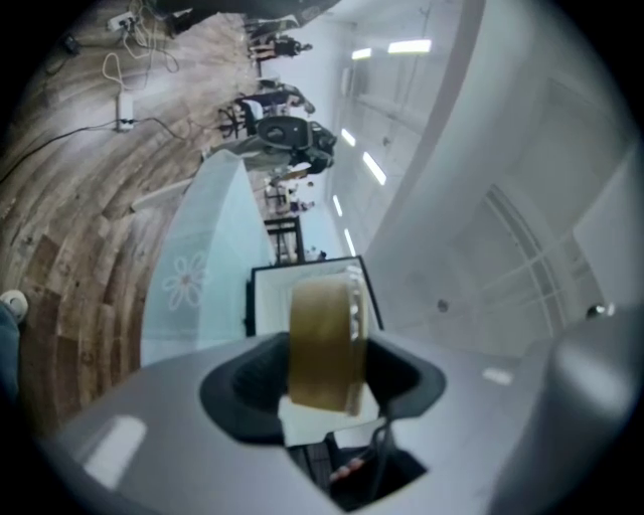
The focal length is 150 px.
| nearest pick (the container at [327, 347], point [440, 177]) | container at [327, 347] |
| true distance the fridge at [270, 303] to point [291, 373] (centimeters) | 64.4 |
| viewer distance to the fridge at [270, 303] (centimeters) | 68.0 |
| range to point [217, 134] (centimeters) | 143.5 |
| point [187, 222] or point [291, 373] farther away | point [187, 222] |
